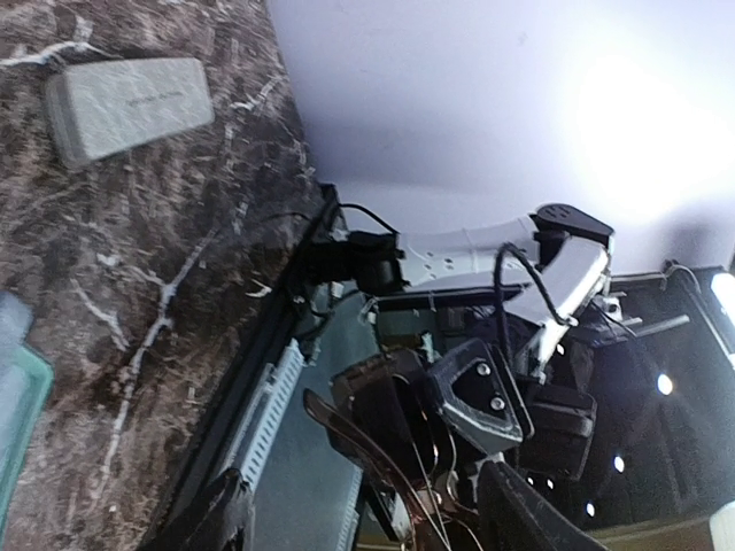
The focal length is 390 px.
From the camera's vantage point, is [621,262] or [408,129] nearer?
[408,129]

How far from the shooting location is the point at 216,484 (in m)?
0.079

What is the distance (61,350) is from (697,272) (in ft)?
3.562

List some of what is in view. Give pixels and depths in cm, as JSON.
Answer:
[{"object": "sunglasses", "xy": [379, 448], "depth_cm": 16.3}]

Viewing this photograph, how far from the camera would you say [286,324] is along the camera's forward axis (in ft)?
1.721

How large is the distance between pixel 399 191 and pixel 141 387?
1.934 feet

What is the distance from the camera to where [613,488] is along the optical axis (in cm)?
295.5

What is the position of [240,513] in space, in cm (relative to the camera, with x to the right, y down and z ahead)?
(-2.9, 5.9, 8.4)

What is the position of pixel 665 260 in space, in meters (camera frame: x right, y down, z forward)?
(0.690, -0.038, 0.697)

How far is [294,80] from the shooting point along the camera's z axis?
2.123 feet

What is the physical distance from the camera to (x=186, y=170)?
34.3 centimetres

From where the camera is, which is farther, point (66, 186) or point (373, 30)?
point (373, 30)

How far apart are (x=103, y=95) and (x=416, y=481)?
0.296 meters

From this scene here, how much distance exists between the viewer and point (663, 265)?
70.6 centimetres

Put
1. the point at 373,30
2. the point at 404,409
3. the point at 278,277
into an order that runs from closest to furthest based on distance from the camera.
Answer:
the point at 404,409 < the point at 278,277 < the point at 373,30

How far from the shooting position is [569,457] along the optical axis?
0.783 feet

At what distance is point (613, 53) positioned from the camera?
503 mm

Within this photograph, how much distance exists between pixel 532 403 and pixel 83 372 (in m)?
0.327
